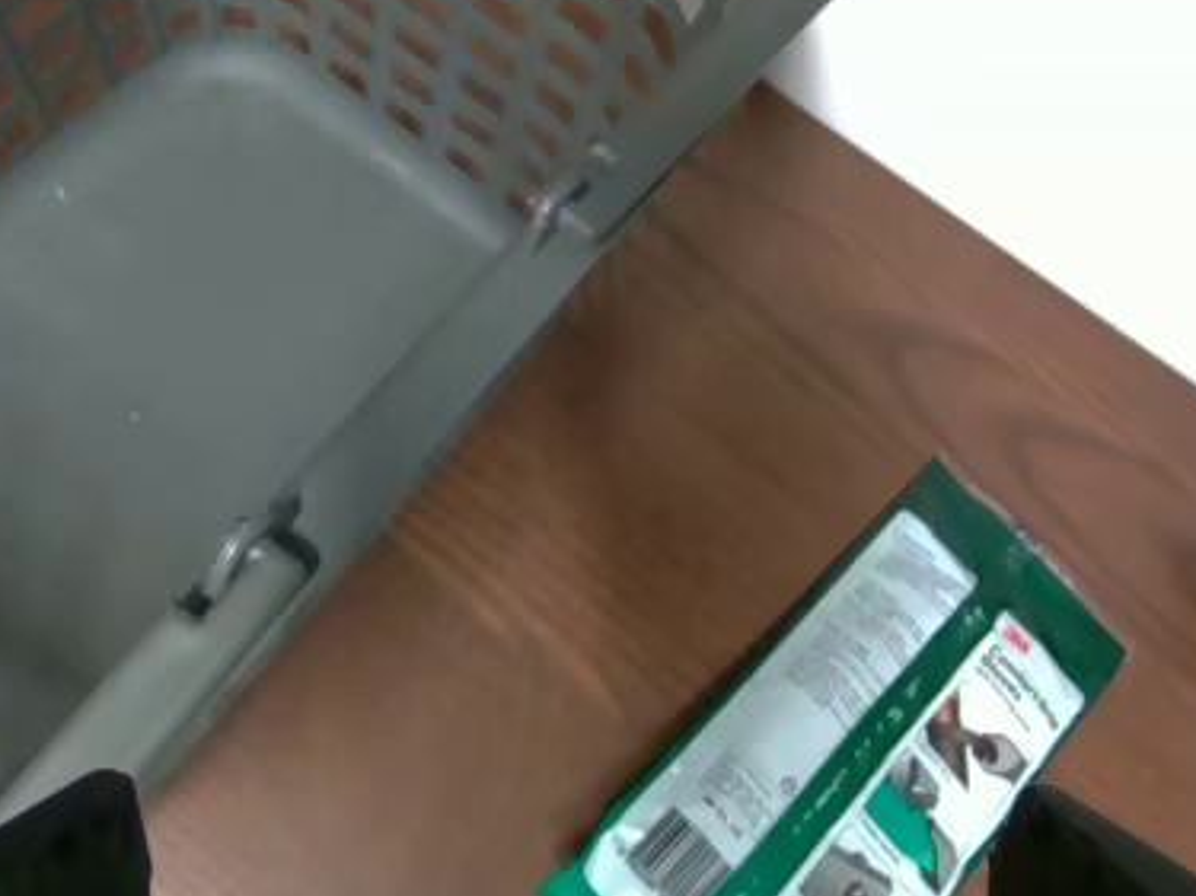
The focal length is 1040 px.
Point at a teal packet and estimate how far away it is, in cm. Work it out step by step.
Location: (760, 884)
Edges: (734, 687), (958, 886)
Apparent size = √((958 − 734)² + (886 − 687)²) = 300 px
Real size ≈ 13.2 cm
Depth = focal length × real size / apparent size = 1040 × 13.2 / 300 = 45.8 cm
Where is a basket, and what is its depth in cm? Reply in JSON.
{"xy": [202, 161], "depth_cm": 50.3}
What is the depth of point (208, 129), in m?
0.508
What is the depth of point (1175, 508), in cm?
56.1
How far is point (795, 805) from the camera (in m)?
0.443
